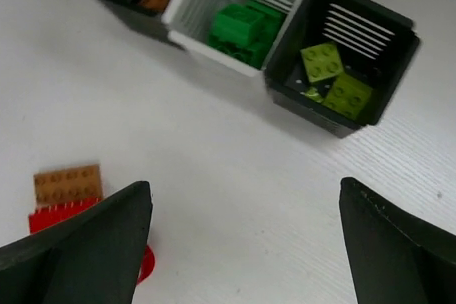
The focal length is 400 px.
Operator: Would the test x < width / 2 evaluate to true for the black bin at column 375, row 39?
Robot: no
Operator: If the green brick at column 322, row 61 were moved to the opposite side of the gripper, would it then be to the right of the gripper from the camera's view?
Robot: no
